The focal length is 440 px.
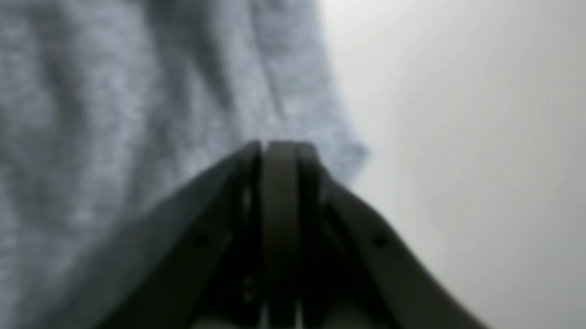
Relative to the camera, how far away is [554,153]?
0.181 meters

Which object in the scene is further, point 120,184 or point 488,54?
point 488,54

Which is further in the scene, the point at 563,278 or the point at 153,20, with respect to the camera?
the point at 563,278

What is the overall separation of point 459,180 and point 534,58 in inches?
2.37

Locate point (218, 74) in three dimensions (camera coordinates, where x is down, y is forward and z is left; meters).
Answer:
(-0.022, 0.112, 0.019)

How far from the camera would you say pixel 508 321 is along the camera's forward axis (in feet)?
0.566

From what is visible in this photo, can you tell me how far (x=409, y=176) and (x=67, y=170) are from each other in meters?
0.100

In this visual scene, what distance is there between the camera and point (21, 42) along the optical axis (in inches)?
3.78

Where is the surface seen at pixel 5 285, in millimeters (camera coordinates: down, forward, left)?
(27, 94, 63)

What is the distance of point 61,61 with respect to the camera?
0.099 metres

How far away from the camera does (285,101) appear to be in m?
0.122

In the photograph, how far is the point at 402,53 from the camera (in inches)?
5.56

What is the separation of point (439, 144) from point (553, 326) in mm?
108

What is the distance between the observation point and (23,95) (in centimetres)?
9.6

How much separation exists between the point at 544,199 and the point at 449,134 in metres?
0.061

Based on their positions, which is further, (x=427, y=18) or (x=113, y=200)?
(x=427, y=18)

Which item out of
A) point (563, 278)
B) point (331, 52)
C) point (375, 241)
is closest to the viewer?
point (375, 241)

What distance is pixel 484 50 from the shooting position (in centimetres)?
15.9

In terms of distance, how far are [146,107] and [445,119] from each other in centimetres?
9.7

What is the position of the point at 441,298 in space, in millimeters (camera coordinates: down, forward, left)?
(21, 68, -23)

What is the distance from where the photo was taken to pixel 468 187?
0.158 metres

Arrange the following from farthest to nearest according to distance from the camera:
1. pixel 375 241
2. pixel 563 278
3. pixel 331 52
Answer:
pixel 563 278, pixel 331 52, pixel 375 241

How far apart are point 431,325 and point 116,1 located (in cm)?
9.6
